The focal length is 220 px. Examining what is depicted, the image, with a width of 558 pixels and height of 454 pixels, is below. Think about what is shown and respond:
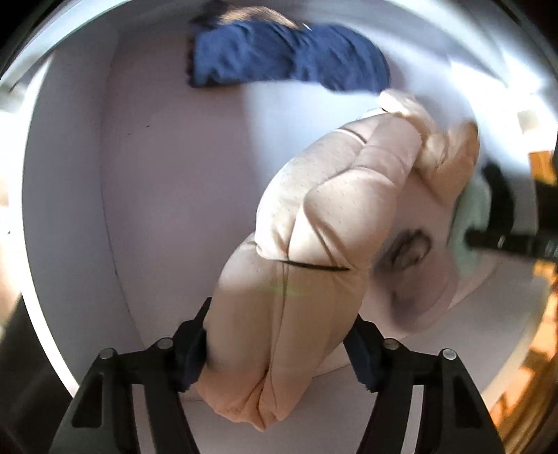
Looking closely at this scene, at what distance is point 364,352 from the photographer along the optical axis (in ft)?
0.24

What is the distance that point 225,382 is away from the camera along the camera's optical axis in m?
0.08

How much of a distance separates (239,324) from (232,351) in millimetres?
13

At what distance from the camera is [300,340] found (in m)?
0.07

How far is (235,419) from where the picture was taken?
76 millimetres

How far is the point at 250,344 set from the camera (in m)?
0.07

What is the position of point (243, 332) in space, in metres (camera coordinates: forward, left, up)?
(0.075, 0.012, -0.034)

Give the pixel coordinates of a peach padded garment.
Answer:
(314,244)

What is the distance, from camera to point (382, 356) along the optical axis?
6.8cm

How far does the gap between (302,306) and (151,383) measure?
5.9cm

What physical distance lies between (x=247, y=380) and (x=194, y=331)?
0.03m

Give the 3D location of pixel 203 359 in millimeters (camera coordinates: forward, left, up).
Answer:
(79, 32, -51)

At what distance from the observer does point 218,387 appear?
77 mm

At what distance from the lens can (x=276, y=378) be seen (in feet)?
0.24

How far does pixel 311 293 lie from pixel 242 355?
1.45 inches
